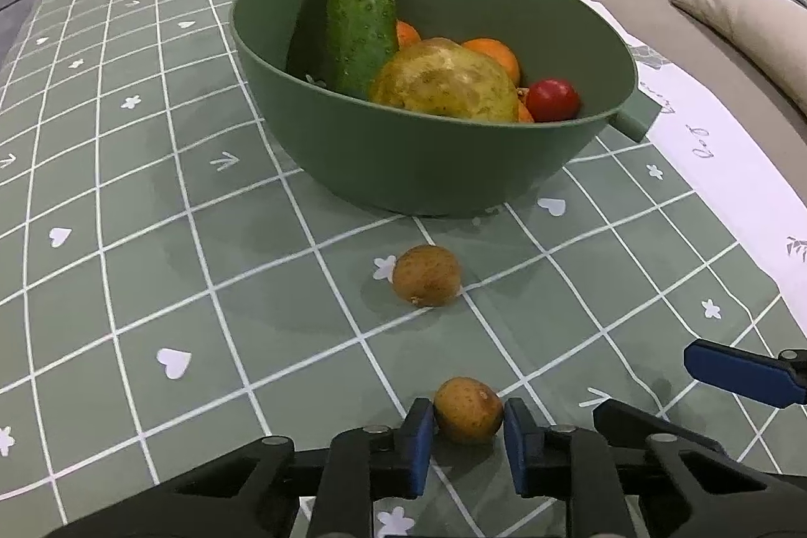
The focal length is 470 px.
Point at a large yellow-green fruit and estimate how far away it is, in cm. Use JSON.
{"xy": [445, 83], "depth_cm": 15.0}
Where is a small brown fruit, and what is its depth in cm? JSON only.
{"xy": [467, 410], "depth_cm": 14.7}
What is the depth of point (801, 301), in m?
0.267
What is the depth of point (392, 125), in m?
0.138
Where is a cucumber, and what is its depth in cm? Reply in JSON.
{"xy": [359, 14], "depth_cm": 19.3}
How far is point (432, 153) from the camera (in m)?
0.151
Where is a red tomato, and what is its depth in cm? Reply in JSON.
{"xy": [553, 99], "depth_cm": 22.7}
